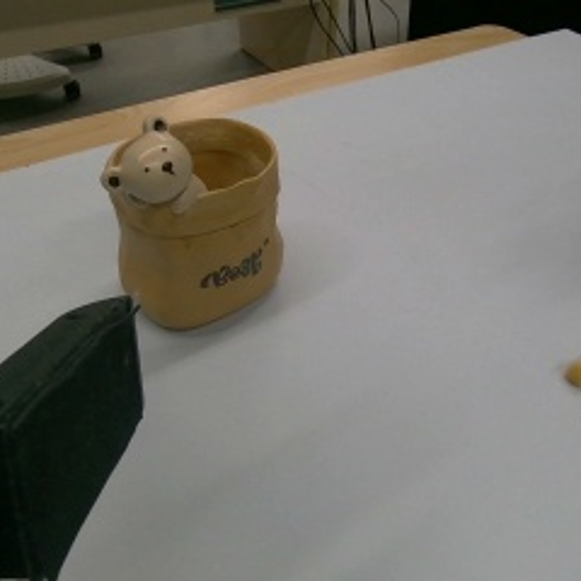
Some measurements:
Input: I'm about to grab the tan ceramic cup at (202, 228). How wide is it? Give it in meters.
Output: roughly 0.071 meters
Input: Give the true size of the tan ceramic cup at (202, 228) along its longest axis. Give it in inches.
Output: roughly 4.0 inches
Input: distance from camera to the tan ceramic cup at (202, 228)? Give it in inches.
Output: roughly 8.9 inches
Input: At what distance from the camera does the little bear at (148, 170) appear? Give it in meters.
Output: roughly 0.197 meters
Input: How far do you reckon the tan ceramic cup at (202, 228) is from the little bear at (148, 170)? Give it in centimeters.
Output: roughly 3.7 centimeters
